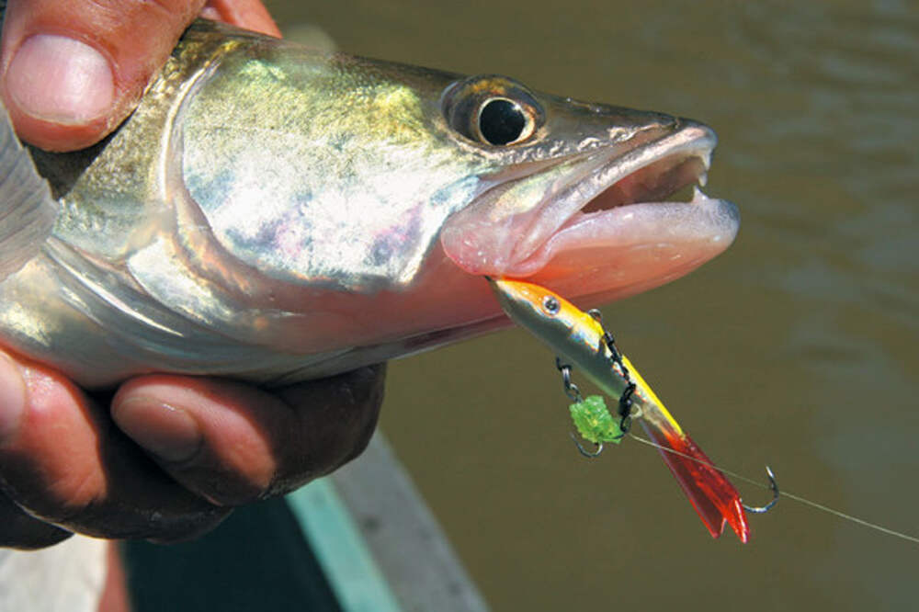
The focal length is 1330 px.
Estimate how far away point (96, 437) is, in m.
0.259
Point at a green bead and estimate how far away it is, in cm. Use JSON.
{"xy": [595, 421], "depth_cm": 22.3}
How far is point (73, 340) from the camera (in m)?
0.243
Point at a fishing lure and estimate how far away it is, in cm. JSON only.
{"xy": [629, 386], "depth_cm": 21.2}
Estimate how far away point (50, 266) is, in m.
0.239
